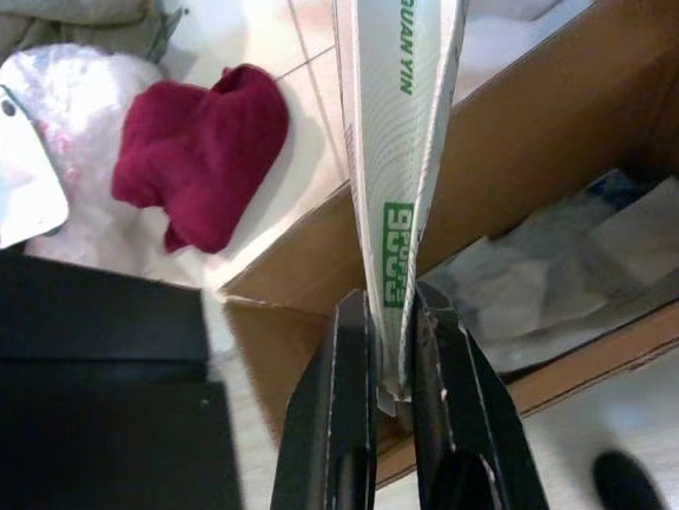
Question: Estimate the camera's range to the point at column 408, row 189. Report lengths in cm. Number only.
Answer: 7.7

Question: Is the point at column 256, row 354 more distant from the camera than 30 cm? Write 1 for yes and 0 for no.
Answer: 1

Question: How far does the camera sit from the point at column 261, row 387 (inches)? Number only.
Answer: 14.8

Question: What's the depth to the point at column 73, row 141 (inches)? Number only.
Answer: 34.6

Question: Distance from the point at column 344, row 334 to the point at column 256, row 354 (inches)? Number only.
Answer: 12.9

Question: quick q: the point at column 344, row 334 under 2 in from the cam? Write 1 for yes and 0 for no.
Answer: 0

